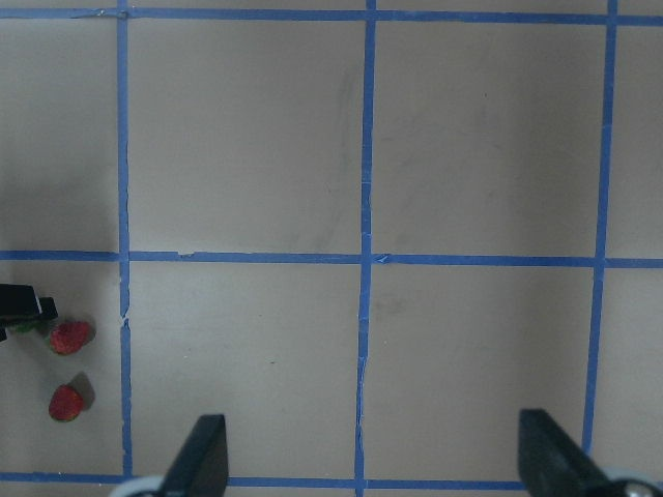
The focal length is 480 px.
The along-axis distance from the fingertips to the red strawberry at column 65, row 406 works out to 29 centimetres.
In the left-right direction, the red strawberry at column 65, row 406 is displaced from the claw by 28 centimetres left.
